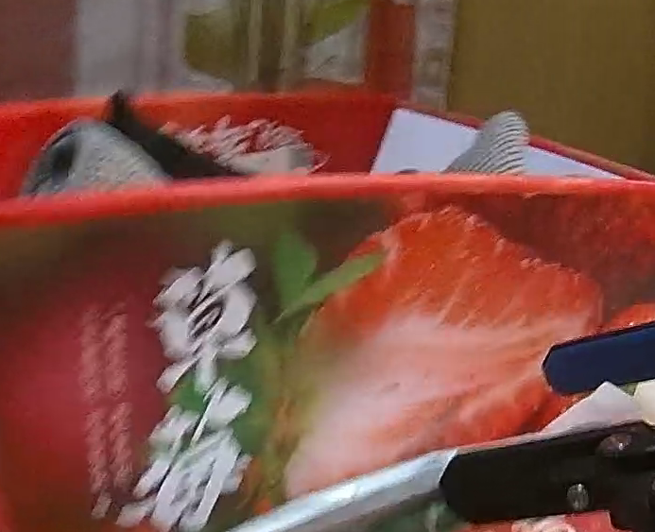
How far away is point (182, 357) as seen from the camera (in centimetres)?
17.4

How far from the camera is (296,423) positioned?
20.4 cm

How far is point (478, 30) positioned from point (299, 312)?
2.004 feet

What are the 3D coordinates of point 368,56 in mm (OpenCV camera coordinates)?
(42, -204, 674)

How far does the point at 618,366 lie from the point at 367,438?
0.093 meters

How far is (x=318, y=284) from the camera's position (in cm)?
18.8

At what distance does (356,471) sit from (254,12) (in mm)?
479

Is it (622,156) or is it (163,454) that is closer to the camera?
(163,454)

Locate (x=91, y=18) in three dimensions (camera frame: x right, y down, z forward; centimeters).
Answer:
(-17.9, -20.4, 52.6)

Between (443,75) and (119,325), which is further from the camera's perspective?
(443,75)

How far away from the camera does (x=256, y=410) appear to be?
0.633 ft

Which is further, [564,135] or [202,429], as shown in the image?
[564,135]

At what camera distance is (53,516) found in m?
0.172

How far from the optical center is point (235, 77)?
0.612m

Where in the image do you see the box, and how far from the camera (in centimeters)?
(268, 345), 18.7 centimeters

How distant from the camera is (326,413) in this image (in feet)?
0.683

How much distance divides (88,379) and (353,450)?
0.306 ft

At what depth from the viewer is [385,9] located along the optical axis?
2.185 ft
